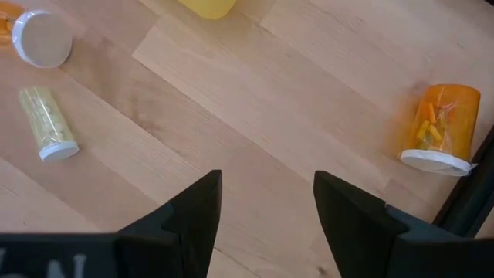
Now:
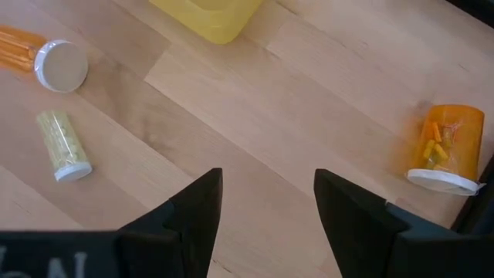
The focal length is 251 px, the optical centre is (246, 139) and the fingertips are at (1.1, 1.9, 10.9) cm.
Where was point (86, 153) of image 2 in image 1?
[72, 131]
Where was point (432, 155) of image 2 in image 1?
[426, 136]
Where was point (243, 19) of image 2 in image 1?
out of view
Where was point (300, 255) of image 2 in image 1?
[291, 236]
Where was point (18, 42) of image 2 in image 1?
out of view
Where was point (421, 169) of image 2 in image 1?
[415, 149]
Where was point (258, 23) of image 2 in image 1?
out of view
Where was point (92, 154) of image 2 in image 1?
[78, 132]
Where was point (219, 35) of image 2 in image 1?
[210, 9]
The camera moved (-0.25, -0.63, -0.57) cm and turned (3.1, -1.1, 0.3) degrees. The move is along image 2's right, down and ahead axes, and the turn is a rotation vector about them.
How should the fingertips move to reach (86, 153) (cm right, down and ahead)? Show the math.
In image 1: (72, 131)
Lens distortion: small
Without the rotation = (72, 131) rotated by (-3.1, 1.1, -0.3) degrees = (79, 145)
Parallax in y = 145 - 153 = -8 px, too small to triangulate
Depth ≈ 23.7 cm
Right of the camera = (x - centre x) · depth / focal length = (86 - 246) · 23.7 / 251 = -15.1 cm
Down from the camera = (y - centre y) · depth / focal length = (153 - 139) · 23.7 / 251 = 1.3 cm
Offset = (right, down, depth) - fingertips = (-15.1, 1.3, 23.7) - (1.1, 1.9, 10.9) = (-16.2, -0.6, 12.8) cm
Between the fingers? no
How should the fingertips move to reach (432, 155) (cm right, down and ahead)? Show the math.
In image 1: (426, 136)
Lens distortion: small
Without the rotation = (426, 136) rotated by (-3.1, 1.1, -0.3) degrees = (434, 149)
Parallax in y = 149 - 155 = -6 px, too small to triangulate
Depth ≈ 21.4 cm
Right of the camera ≈ 16.1 cm
Down from the camera ≈ 1.4 cm
Offset = (right, down, depth) - fingertips = (16.1, 1.4, 21.4) - (1.1, 1.9, 10.9) = (15.0, -0.5, 10.5) cm
Between the fingers? no
